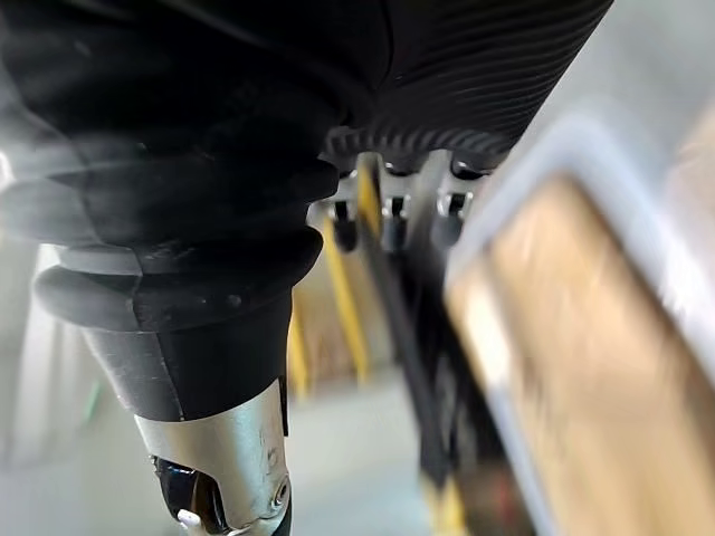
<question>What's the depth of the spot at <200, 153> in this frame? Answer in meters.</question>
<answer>around 0.045 meters</answer>
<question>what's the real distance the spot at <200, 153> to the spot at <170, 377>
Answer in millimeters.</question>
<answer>around 41 millimeters</answer>
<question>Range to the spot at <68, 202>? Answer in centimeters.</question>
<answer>around 4.6 centimeters</answer>
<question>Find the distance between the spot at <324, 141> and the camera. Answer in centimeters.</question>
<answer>around 5.7 centimeters</answer>
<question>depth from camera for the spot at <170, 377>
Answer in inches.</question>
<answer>around 2.5 inches</answer>
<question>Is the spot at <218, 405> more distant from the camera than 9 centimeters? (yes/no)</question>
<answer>no</answer>
